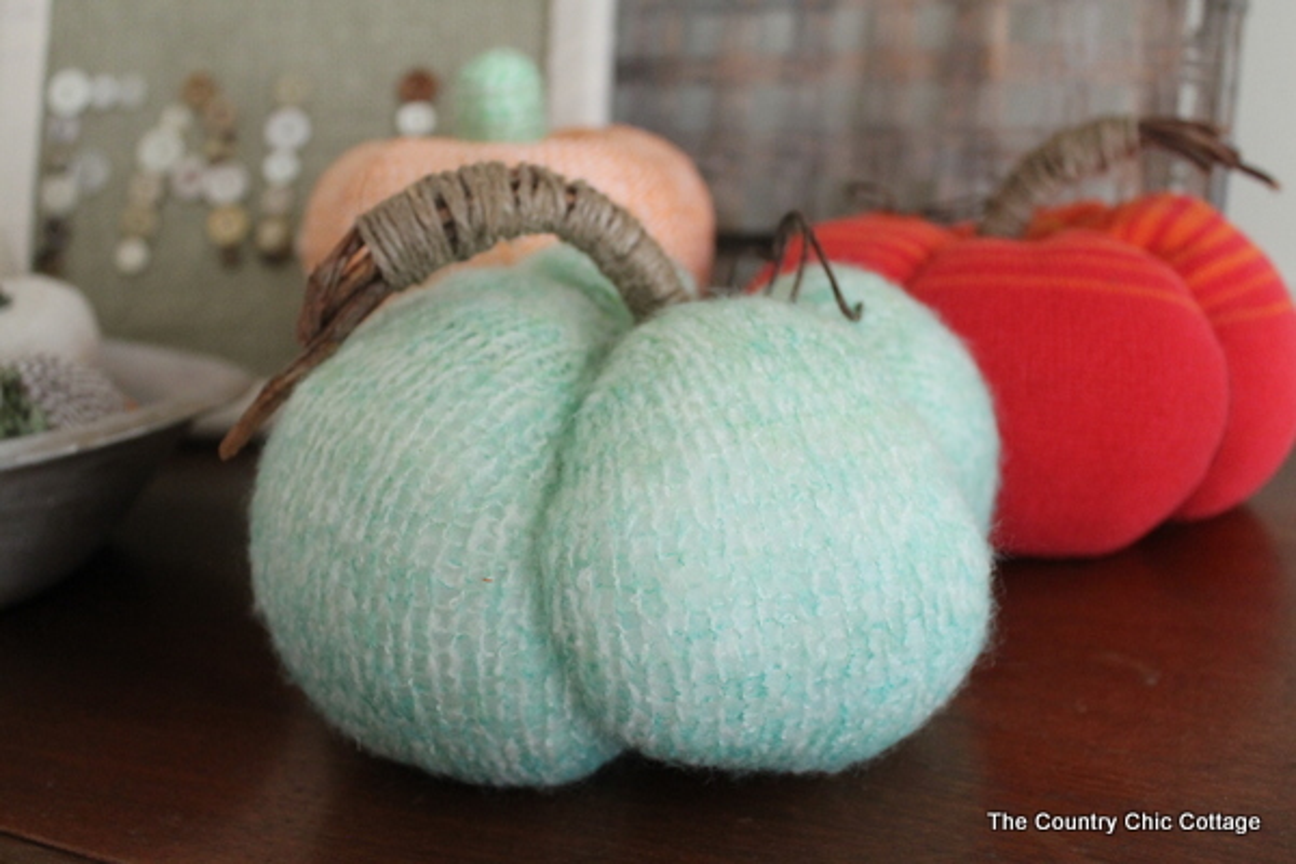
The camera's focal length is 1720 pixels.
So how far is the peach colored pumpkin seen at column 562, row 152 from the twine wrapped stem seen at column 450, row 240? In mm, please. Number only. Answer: 170
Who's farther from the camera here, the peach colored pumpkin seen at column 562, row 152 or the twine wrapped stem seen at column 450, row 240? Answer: peach colored pumpkin
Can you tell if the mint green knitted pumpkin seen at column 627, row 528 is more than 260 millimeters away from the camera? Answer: Yes.
